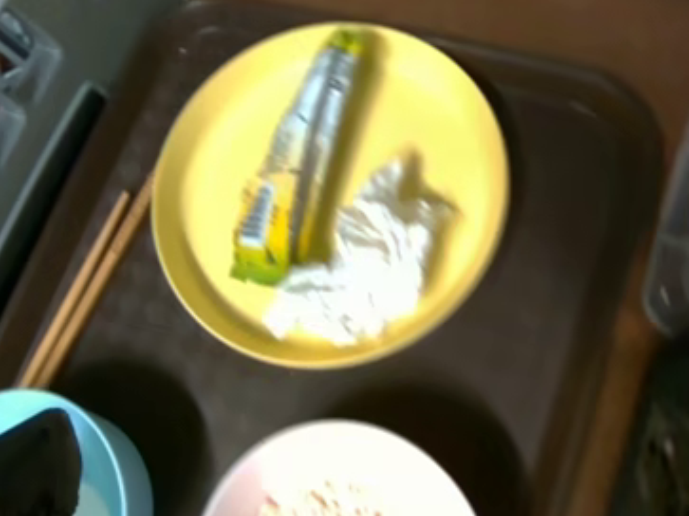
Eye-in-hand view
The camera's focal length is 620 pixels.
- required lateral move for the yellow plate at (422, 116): Right
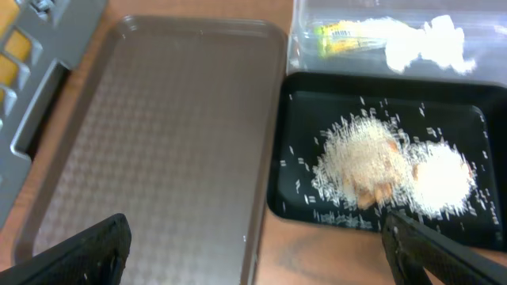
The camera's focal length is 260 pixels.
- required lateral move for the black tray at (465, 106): Right
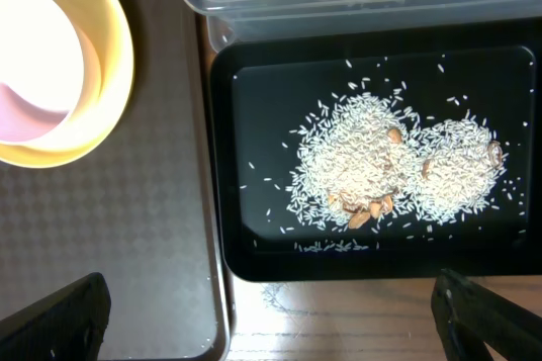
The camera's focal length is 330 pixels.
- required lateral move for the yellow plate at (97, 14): Left
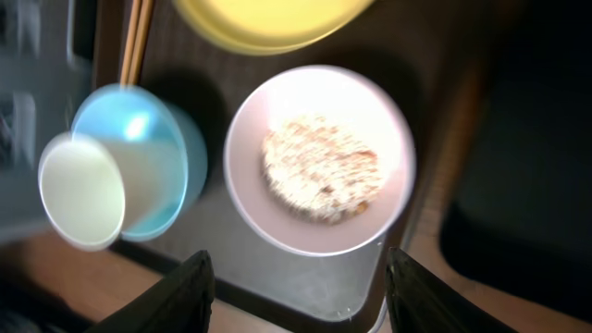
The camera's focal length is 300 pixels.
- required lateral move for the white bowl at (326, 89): Right
